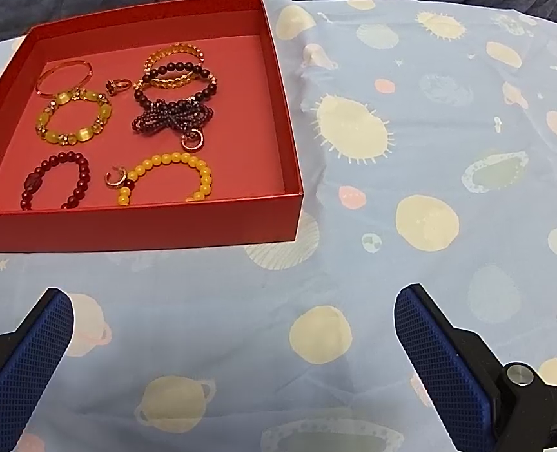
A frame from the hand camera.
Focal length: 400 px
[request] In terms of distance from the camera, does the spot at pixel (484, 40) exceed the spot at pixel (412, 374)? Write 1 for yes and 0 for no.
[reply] 1
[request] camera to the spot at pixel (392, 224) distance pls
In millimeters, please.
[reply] 258
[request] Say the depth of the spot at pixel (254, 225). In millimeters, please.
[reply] 229
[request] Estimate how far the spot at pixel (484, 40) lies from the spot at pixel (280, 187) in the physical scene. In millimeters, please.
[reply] 330
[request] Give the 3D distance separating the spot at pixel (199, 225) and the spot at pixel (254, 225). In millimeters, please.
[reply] 31
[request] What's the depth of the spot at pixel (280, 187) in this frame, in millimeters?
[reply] 269
